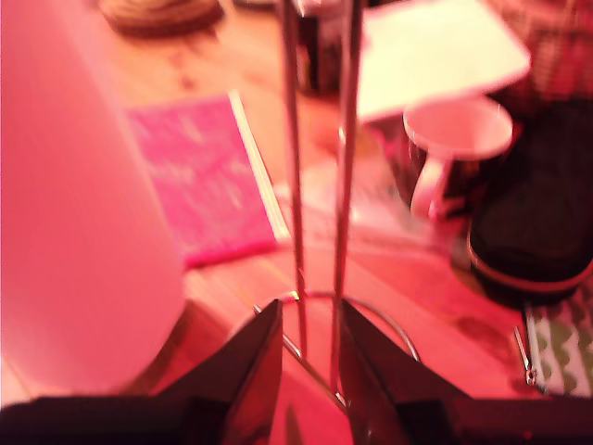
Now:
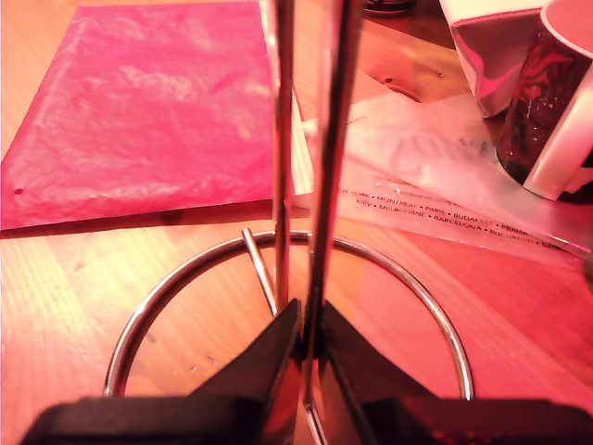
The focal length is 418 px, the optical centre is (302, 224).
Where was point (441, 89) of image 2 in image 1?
[362, 149]
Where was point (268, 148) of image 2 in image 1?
[253, 210]
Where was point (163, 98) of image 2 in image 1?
[176, 183]
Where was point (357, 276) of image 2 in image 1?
[318, 284]
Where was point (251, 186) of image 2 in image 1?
[247, 238]
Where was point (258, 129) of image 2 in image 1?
[246, 198]
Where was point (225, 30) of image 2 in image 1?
[207, 122]
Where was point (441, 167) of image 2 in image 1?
[364, 207]
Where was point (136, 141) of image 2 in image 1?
[166, 217]
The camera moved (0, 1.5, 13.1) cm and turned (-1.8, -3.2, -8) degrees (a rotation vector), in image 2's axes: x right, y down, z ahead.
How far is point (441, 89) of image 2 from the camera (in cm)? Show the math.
In image 1: (362, 149)
Lens distortion: small
Without the rotation = (362, 149) rotated by (1.8, 3.2, 8) degrees = (397, 145)
Shift in y = 145 - 89 = 56 px
Pixels from centre = 145 - 224 = -79 px
Depth = (focal length * move down - pixels from centre * move ahead) / shift = (418 * 1.5 - (-79) * 13.1) / 56 = (627 - (-1034.9)) / 56 = 1661.9 / 56 = 29.7 cm
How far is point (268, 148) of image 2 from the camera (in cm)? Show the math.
In image 1: (253, 210)
Lens distortion: small
Without the rotation = (253, 210) rotated by (1.8, 3.2, 8) degrees = (280, 192)
Shift in y = 192 - 148 = 44 px
Pixels from centre = 192 - 224 = -32 px
Depth = (focal length * move down - pixels from centre * move ahead) / shift = (418 * 1.5 - (-32) * 13.1) / 44 = (627 - (-419.2)) / 44 = 1046.2 / 44 = 23.8 cm
